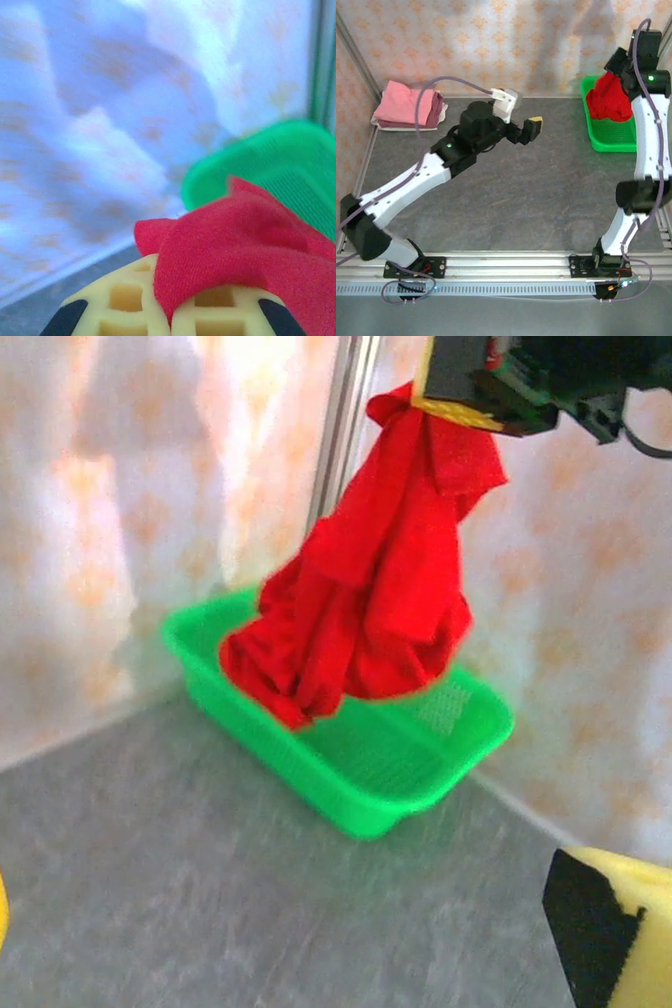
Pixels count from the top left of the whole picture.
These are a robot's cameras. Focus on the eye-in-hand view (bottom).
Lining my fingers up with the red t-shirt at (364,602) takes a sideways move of 6.7 cm to the right.
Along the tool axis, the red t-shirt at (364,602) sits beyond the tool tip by 32.4 cm.
